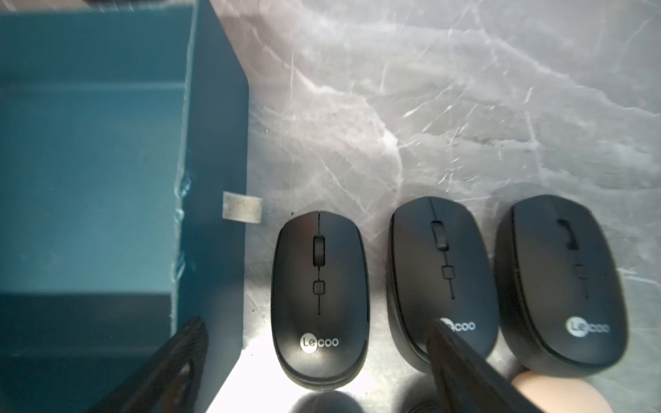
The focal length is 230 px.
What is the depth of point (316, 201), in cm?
16.4
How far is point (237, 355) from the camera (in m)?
0.150
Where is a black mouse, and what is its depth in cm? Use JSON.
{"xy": [320, 294], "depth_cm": 13.2}
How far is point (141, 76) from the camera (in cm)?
16.8
